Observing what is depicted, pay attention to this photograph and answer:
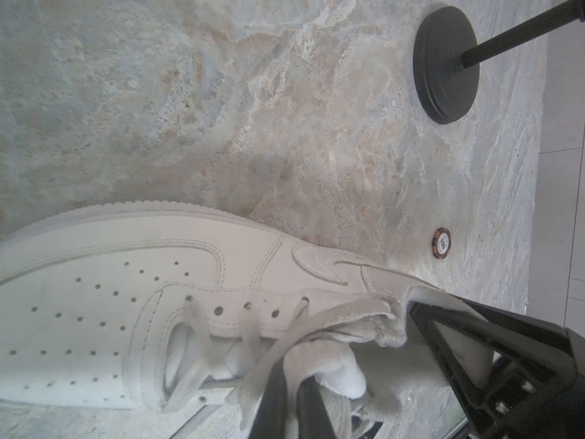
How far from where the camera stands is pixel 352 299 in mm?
115

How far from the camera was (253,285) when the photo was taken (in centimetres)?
12.0

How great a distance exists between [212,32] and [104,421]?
0.237m

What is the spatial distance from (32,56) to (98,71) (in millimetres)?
25

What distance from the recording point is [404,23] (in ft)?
0.839

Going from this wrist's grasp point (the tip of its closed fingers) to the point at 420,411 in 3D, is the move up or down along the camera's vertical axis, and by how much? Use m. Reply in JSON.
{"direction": "down", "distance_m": 0.188}

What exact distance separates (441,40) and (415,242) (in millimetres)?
211

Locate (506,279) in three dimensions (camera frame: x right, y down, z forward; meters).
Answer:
(0.388, 0.102, 0.445)

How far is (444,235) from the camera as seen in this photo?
32.3 cm

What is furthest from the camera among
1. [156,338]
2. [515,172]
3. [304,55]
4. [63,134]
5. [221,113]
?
[515,172]

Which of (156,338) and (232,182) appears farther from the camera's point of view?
(232,182)

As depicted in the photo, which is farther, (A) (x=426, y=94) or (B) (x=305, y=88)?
(A) (x=426, y=94)

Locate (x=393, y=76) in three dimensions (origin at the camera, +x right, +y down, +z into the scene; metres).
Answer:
(0.101, -0.133, 0.253)

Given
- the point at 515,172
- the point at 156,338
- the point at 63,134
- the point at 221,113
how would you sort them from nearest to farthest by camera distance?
the point at 156,338 → the point at 63,134 → the point at 221,113 → the point at 515,172

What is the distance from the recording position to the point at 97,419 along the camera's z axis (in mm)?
141

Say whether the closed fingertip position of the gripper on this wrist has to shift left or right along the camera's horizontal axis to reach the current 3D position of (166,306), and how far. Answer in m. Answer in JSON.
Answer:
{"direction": "left", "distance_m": 0.058}

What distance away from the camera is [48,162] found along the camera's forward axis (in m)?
0.127

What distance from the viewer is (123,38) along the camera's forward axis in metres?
0.138

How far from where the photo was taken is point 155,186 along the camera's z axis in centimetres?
15.1

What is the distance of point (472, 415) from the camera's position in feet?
0.451

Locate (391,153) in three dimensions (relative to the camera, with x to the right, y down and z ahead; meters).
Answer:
(0.102, -0.063, 0.258)

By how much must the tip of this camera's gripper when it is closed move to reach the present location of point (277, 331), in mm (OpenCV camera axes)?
(-6, -8, 13)

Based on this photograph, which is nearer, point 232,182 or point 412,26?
point 232,182

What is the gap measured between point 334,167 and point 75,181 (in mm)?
180

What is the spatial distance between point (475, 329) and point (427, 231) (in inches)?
7.45

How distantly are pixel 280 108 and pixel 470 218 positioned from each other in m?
0.326

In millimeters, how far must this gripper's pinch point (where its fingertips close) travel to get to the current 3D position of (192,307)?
53
